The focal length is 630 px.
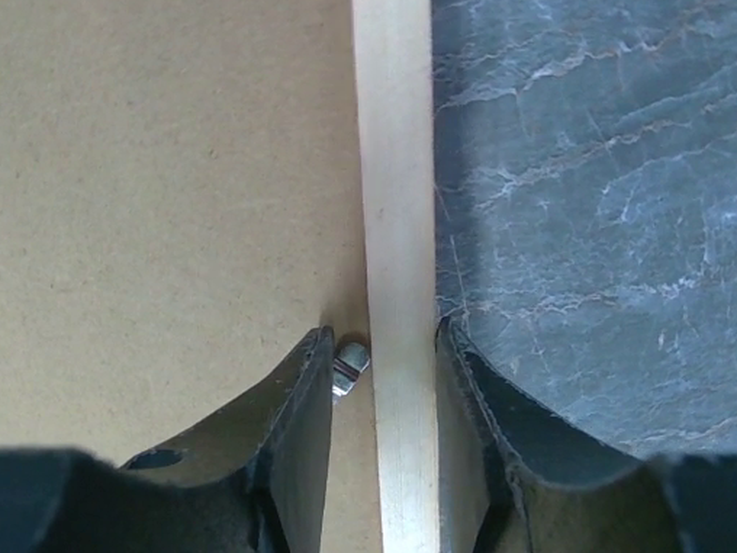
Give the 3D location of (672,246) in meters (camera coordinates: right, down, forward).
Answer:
(0.077, -0.008, 0.155)

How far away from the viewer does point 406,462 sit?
169 millimetres

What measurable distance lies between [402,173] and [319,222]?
0.079 feet

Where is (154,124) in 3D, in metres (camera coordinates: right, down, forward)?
(-0.049, -0.035, 0.146)

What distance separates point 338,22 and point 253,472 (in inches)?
4.00

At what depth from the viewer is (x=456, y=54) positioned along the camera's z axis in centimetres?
14.0

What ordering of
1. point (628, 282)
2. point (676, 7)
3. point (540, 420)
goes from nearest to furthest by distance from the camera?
point (540, 420), point (676, 7), point (628, 282)

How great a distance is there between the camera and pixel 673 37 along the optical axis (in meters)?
0.138

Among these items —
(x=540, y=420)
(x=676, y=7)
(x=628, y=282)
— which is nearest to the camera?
(x=540, y=420)

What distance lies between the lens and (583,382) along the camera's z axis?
0.168m

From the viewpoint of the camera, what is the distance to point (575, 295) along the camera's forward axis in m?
0.160

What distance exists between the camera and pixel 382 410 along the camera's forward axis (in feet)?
0.536

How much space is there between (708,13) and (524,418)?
0.108 meters

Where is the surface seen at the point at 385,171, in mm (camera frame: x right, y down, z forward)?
(4, -24, 142)

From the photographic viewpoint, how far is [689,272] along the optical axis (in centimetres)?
15.7

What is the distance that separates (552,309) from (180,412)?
10.2 cm

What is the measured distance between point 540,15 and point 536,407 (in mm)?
90

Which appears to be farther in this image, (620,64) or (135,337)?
(135,337)

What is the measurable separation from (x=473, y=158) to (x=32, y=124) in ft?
0.337

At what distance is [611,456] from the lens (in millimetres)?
73

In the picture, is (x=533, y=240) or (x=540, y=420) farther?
(x=533, y=240)

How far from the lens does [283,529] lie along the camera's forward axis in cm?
7.2
